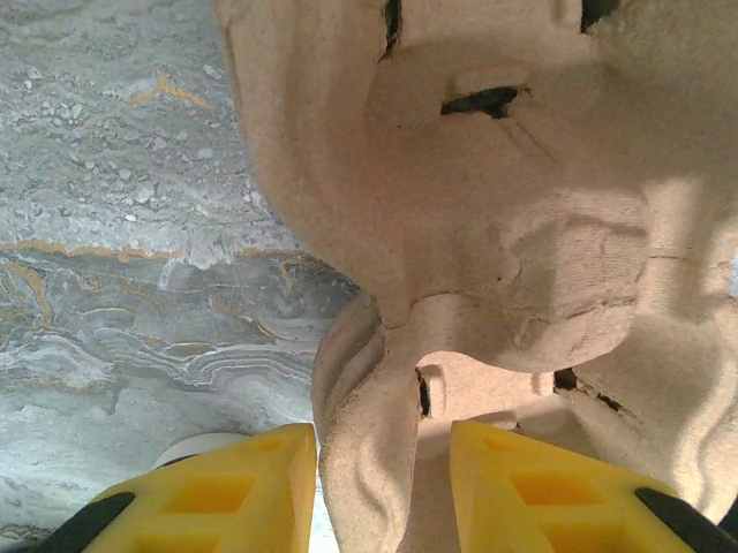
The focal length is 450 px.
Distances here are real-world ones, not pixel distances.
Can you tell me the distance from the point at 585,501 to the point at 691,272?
0.052 m

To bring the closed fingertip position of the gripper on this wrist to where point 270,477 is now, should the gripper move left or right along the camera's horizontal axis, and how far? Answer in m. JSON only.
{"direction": "left", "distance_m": 0.017}

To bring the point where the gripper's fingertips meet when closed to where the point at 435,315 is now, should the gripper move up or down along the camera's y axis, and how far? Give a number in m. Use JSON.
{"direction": "up", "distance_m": 0.027}

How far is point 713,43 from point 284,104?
3.13 inches

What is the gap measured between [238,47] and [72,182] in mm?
102

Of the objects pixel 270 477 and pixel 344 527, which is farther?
pixel 344 527

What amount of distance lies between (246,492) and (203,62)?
0.358 ft

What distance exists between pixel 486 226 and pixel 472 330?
0.073 ft

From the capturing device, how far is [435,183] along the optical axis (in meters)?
0.089

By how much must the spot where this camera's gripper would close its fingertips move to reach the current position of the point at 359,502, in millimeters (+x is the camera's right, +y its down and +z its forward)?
(-5, 15, 6)

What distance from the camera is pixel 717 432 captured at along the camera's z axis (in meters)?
0.109

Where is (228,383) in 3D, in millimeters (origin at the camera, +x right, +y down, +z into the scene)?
(-54, 39, 166)

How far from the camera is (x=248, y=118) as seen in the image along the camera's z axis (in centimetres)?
6.3

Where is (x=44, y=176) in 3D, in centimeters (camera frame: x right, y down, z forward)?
(-9.6, -2.9, 13.0)

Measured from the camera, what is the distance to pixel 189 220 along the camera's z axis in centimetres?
14.0

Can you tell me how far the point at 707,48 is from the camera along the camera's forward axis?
0.273 ft

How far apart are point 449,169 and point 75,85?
4.16 inches

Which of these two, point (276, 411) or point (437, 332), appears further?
point (276, 411)

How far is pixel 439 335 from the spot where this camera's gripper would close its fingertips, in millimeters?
26

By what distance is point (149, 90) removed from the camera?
12.4cm

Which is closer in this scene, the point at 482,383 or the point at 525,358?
the point at 525,358

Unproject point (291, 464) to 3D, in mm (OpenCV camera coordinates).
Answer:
(-13, 30, 72)

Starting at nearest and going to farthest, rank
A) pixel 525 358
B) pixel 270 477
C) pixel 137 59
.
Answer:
pixel 270 477
pixel 525 358
pixel 137 59

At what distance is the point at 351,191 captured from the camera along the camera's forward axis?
0.237ft

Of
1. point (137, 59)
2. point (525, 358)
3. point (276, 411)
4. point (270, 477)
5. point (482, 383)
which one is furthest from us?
point (276, 411)

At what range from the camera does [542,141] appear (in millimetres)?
89

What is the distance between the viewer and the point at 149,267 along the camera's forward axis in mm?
145
